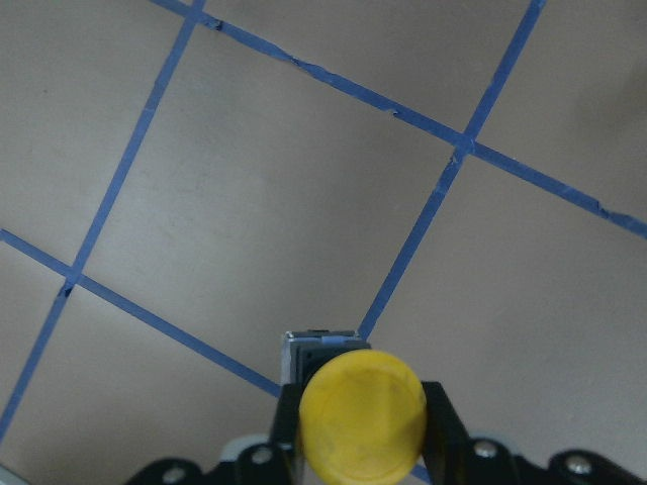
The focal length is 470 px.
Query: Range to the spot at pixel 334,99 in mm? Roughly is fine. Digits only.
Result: 364
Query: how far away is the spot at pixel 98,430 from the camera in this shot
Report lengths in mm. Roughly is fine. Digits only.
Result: 408
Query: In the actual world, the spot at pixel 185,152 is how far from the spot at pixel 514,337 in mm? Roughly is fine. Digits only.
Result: 296
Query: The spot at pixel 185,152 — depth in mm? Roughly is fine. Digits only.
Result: 384
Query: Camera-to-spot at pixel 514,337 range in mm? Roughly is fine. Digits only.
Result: 353
